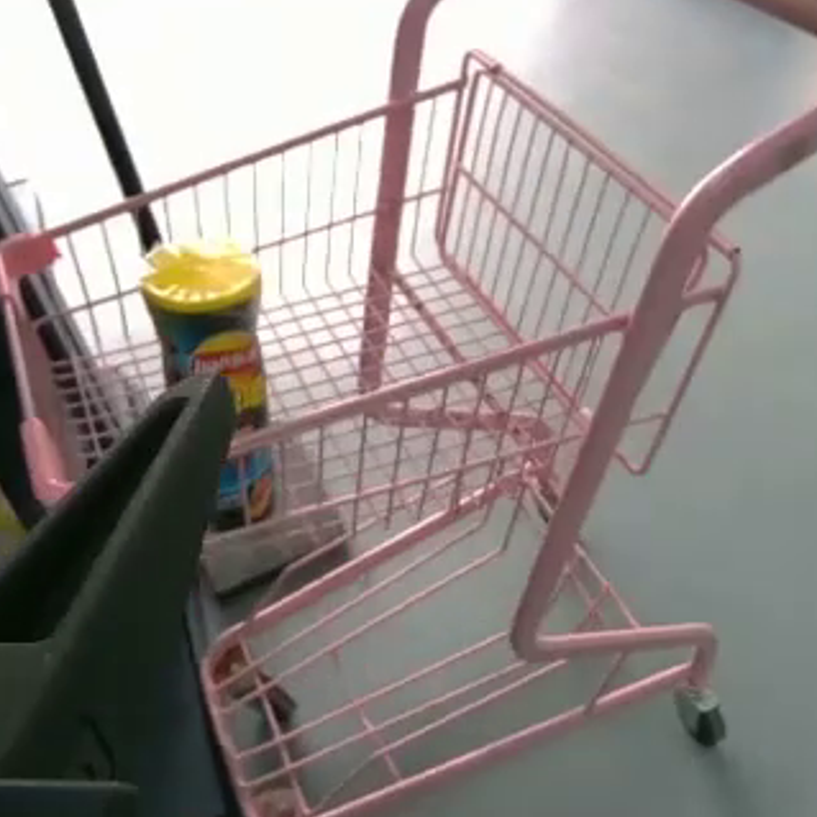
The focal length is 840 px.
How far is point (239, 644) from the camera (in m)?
1.103
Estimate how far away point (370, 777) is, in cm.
110.1
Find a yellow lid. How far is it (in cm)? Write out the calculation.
Location: (206, 272)
Opposite edges: (147, 275), (259, 275)
Apparent span = 259 - 147 = 112 px
Actual span ≈ 6.4 cm
Distance from the camera = focal length · actual span / apparent span = 840 · 6.4 / 112 = 48.0 cm
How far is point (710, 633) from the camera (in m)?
1.031
